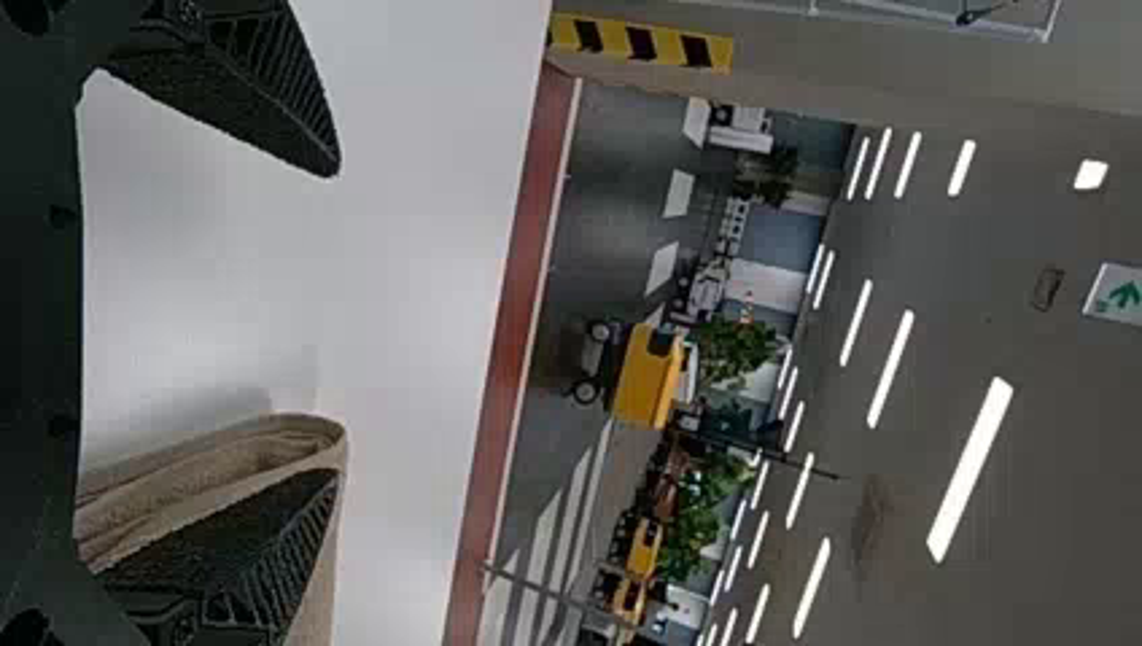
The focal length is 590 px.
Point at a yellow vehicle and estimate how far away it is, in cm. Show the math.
Location: (655, 353)
Endpoints: (636, 424), (661, 333)
Apparent span = sqrt((661 - 636)**2 + (424 - 333)**2) = 94 px
True span ~ 71.4 cm
Distance = focal length * true span / apparent span = 590 * 71.4 / 94 = 448.1 cm
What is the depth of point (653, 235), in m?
6.331
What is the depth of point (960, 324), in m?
4.579
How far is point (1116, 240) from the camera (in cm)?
287.2
